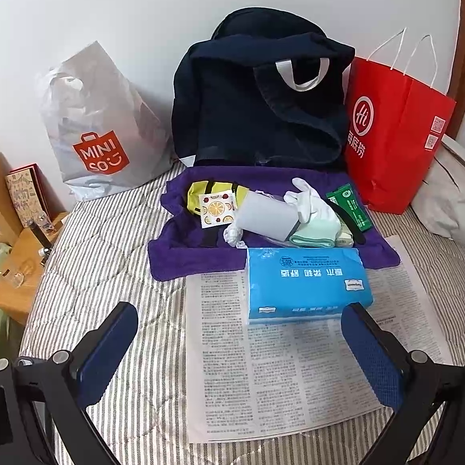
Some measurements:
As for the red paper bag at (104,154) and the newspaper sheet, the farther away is the red paper bag.
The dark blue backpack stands 31.6 centimeters high.
